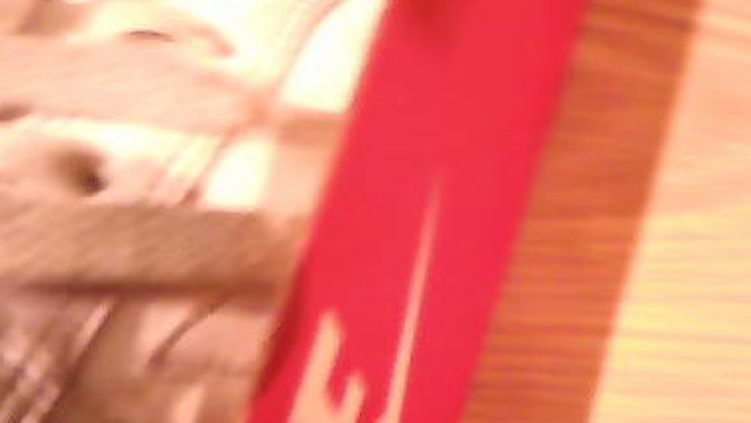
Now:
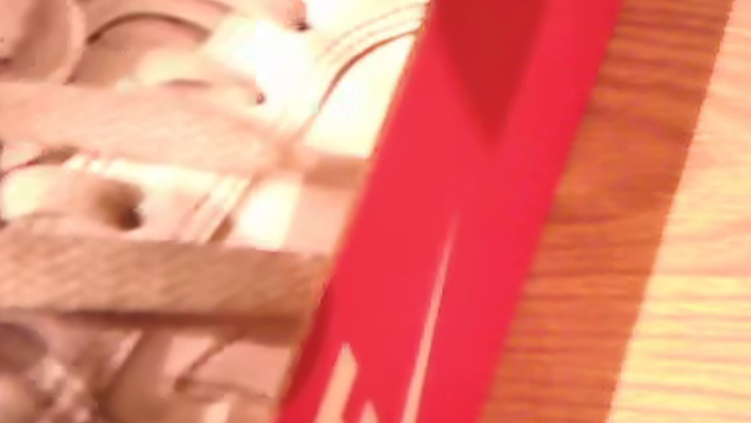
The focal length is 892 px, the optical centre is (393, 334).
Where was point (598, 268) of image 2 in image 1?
[585, 224]
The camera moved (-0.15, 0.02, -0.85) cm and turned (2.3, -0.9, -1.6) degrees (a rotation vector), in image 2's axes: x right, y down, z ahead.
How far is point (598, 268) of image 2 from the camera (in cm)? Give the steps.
In image 1: (585, 224)
Lens distortion: small
Without the rotation = (585, 224) rotated by (-2.3, 0.9, 1.6) degrees = (601, 265)
Parallax in x = 601 - 598 = 3 px, too small to triangulate
Depth ~ 17.8 cm
